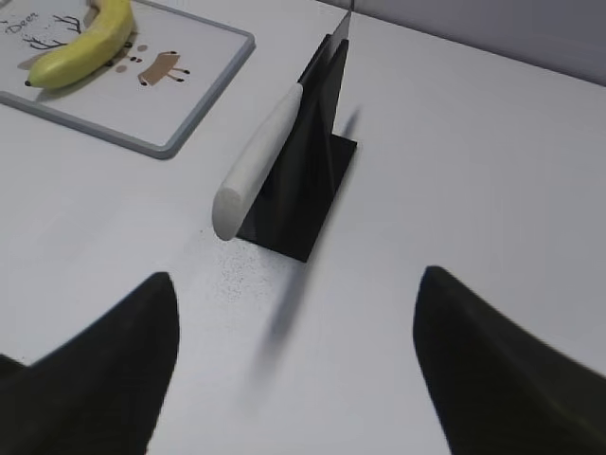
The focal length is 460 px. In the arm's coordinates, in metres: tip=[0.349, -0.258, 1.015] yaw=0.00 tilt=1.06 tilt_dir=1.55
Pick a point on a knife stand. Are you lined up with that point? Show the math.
Knife stand: pixel (303, 190)
Where the gripper would land if it went straight down: below the image
Error right in the image ≈ 0.016 m
Error up in the image ≈ 0.213 m
Image right, in the arm's axes = (cos(yaw), sin(yaw)) = (cos(0.00), sin(0.00)) = (1.000, 0.000)
Image up, in the arm's axes = (-sin(yaw), cos(yaw)) = (0.000, 1.000)
Move = error right * image right + error up * image up = 0.016 * (1.000, 0.000) + 0.213 * (0.000, 1.000) = (0.016, 0.213) m
Target = tip + move = (0.349, -0.258) + (0.016, 0.213) = (0.365, -0.045) m
Distance to move = sqrt(0.016^2 + 0.213^2) = 0.214 m
Lined up (within 0.02 m)? 0.214 >= 0.02, so no
